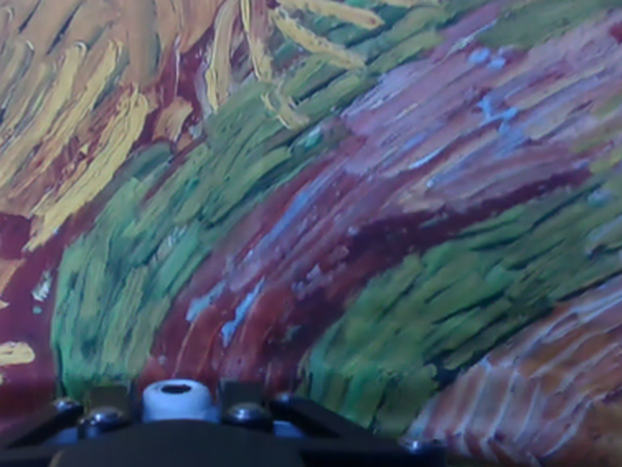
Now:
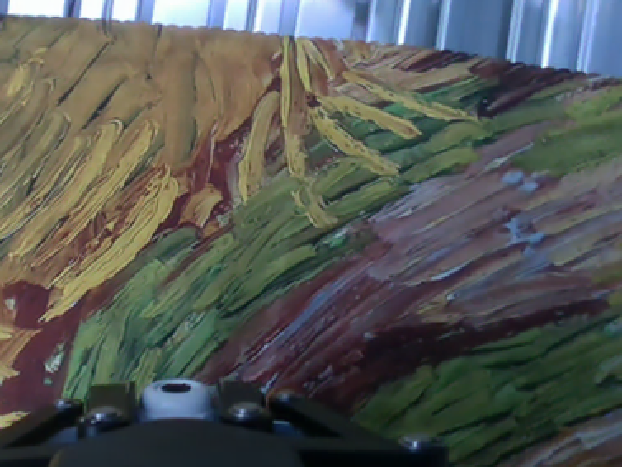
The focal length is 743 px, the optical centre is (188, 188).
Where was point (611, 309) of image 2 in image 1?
[593, 177]
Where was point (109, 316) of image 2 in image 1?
[92, 238]
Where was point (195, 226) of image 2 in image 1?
[169, 141]
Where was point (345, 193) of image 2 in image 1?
[314, 91]
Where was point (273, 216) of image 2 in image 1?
[245, 123]
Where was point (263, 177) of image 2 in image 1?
[231, 84]
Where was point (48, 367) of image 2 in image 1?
[36, 295]
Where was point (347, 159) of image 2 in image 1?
[312, 57]
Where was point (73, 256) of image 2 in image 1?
[50, 183]
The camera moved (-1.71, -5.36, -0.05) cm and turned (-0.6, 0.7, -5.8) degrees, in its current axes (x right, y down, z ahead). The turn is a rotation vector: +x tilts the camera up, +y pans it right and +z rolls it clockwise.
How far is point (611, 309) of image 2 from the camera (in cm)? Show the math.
In image 1: (593, 177)
Lens distortion: small
With the camera's turn undone = (593, 177) rotated by (0.6, -0.7, 5.8) degrees = (581, 210)
Shift in y = 210 - 309 = -99 px
Pixels from centre = 210 - 188 = 22 px
Depth = (focal length × move down - pixels from centre × move ahead) / shift = (743 × (-5.36) - 22 × (-0.05)) / (-99) = (-3982.48 - (-1.1)) / (-99) = -3981.38 / (-99) = 40.2 cm
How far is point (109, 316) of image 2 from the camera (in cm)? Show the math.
In image 1: (92, 238)
Lens distortion: small
With the camera's turn undone = (92, 238) rotated by (0.6, -0.7, 5.8) degrees = (79, 220)
Shift in y = 220 - 316 = -96 px
Pixels from centre = 220 - 188 = 32 px
Depth = (focal length × move down - pixels from centre × move ahead) / shift = (743 × (-5.36) - 32 × (-0.05)) / (-96) = (-3982.48 - (-1.6)) / (-96) = -3980.88 / (-96) = 41.5 cm
